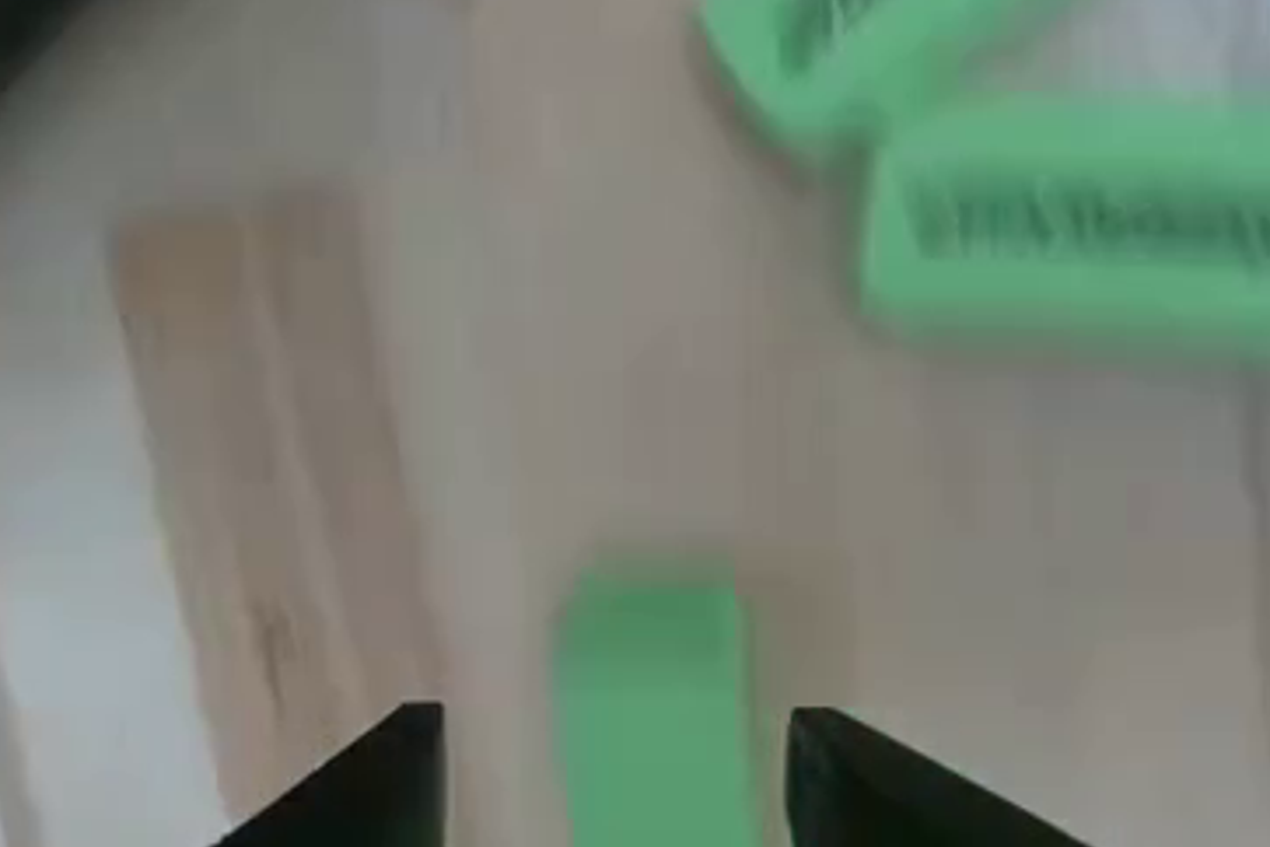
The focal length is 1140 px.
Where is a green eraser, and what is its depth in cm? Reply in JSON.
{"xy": [655, 680], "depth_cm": 13.1}
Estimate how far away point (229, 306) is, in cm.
14.5
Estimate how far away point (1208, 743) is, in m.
0.120
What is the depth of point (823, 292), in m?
0.122
